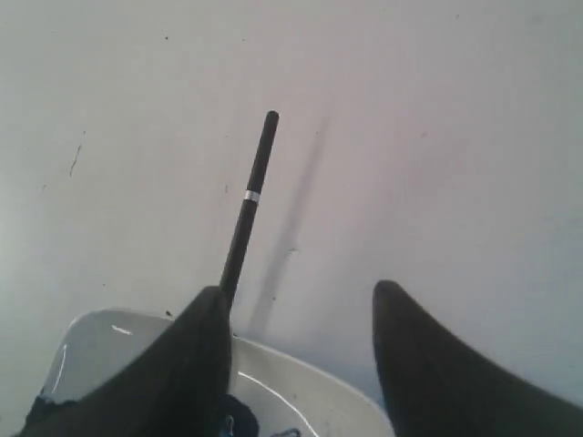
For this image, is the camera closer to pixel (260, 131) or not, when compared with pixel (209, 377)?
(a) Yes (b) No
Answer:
b
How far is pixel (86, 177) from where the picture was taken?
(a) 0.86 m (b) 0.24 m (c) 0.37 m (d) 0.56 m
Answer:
c
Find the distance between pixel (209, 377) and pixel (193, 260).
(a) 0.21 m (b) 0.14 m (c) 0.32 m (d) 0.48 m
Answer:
a
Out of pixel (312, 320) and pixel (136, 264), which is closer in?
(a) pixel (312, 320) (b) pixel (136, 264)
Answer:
a
